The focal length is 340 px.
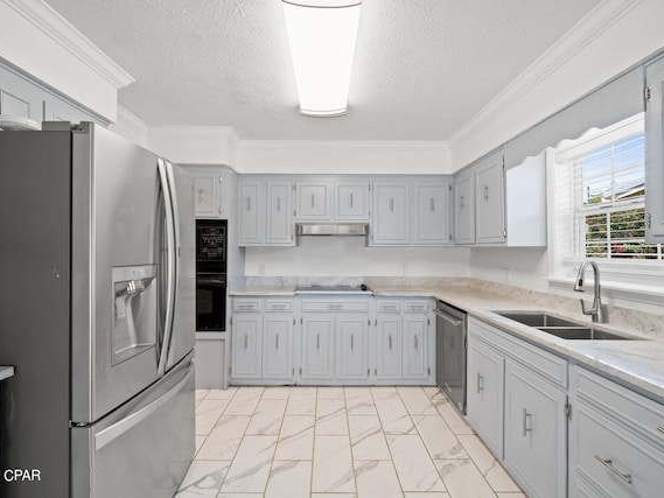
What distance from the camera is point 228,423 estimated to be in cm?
280

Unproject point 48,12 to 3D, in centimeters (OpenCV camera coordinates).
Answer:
(-149, -124, 180)

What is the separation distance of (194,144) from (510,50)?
2909 mm

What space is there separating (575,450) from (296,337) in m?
2.54

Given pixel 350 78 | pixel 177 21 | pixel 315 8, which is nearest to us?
pixel 315 8

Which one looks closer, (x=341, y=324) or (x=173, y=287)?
(x=173, y=287)

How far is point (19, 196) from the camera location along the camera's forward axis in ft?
4.27

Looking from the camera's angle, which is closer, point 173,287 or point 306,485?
point 173,287

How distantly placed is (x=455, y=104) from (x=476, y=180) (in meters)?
0.79

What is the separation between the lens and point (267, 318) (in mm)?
3616

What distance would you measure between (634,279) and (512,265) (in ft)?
3.94

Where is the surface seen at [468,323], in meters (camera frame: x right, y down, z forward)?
(1.09, 0.60, 2.77)

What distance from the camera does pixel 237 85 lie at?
2600mm

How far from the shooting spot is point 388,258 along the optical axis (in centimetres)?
425

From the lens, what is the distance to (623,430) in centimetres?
129

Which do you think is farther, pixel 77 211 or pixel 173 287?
pixel 173 287

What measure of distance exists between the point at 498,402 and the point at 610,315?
866 mm

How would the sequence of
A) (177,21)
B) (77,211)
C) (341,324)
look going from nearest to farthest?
1. (77,211)
2. (177,21)
3. (341,324)

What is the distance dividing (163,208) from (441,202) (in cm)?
312

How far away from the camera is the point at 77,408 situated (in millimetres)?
1273

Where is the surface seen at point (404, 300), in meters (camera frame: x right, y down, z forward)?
(0.76, 0.54, 3.63)

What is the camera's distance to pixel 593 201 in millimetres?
2496

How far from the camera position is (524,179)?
287 centimetres
